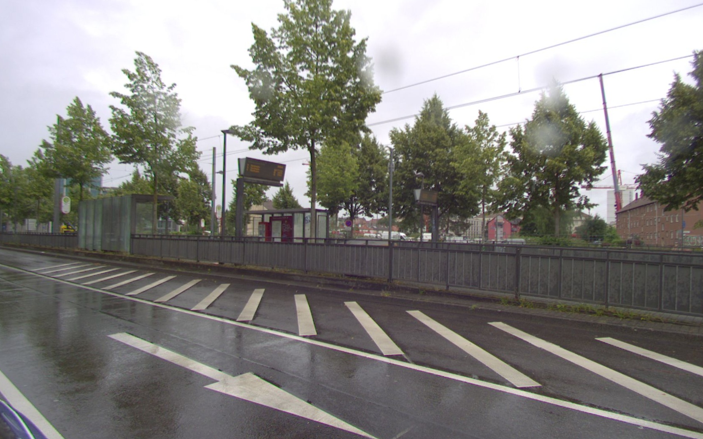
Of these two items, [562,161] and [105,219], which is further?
[562,161]

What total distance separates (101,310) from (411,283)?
6.26 meters

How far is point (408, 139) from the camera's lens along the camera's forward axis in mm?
34880

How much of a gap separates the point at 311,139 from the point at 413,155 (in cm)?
2397

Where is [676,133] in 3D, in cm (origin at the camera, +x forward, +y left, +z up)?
(2418, -1902, 489)

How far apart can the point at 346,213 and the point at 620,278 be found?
40.2m

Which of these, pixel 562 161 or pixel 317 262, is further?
pixel 562 161

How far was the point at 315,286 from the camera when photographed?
34.3 feet

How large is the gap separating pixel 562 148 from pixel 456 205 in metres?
9.28

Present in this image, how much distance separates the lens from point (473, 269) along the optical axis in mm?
8051

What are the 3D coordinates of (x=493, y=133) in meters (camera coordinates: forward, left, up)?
(20.04, -6.84, 4.00)

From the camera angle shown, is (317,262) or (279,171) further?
(279,171)

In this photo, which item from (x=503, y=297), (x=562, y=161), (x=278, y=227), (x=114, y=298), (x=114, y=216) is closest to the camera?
(x=503, y=297)

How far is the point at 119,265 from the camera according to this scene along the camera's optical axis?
1806 cm

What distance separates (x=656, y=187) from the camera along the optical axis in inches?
985

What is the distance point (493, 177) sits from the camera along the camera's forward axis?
1943cm

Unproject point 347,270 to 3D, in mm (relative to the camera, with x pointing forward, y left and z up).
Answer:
(10231, 76, -1212)

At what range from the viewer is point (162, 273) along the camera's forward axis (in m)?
15.2

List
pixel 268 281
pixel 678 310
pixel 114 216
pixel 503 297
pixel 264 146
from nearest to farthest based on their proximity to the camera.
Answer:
pixel 678 310 < pixel 503 297 < pixel 268 281 < pixel 264 146 < pixel 114 216

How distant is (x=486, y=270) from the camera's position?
791cm

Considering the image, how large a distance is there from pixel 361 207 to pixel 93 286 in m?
31.4

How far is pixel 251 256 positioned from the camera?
507 inches

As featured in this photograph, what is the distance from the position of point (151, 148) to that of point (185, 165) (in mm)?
1443
